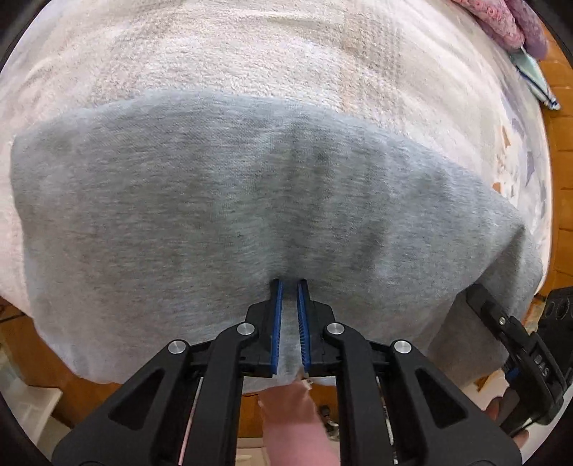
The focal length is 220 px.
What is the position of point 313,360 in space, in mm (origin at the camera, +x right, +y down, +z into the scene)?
(9, 43, 67)

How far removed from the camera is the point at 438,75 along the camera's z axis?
21.0cm

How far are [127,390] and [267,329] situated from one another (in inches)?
2.32

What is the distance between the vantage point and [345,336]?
73 millimetres

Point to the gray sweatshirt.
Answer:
(215, 215)

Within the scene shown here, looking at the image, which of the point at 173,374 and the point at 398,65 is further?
the point at 398,65

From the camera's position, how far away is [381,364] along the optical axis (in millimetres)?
66

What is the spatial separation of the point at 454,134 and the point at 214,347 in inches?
13.74

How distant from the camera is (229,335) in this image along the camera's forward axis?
7.4 centimetres

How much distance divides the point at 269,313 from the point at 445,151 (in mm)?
283

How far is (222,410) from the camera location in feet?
0.14

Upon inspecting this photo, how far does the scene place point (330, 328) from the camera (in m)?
0.08

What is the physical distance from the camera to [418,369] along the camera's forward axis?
56mm

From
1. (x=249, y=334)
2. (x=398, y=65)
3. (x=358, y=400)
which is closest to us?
(x=358, y=400)

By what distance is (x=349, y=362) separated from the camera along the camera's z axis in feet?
0.20

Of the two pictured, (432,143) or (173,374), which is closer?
(173,374)

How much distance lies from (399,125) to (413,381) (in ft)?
0.78

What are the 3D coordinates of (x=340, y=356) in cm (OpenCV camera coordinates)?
(1.8, 4.2, 6.8)
